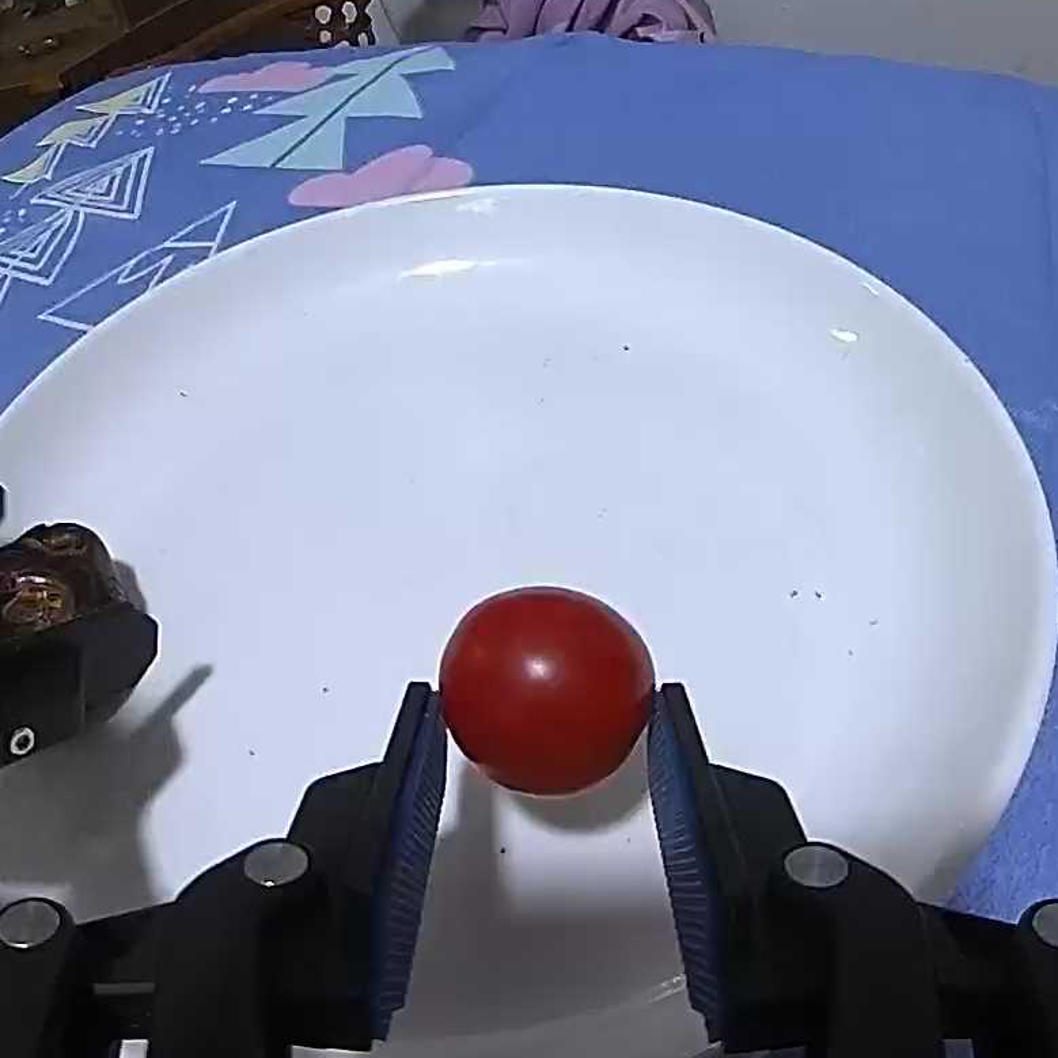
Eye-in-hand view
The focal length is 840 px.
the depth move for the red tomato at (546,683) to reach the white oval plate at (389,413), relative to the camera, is farther
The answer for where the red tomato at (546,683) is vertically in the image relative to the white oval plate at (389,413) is down.
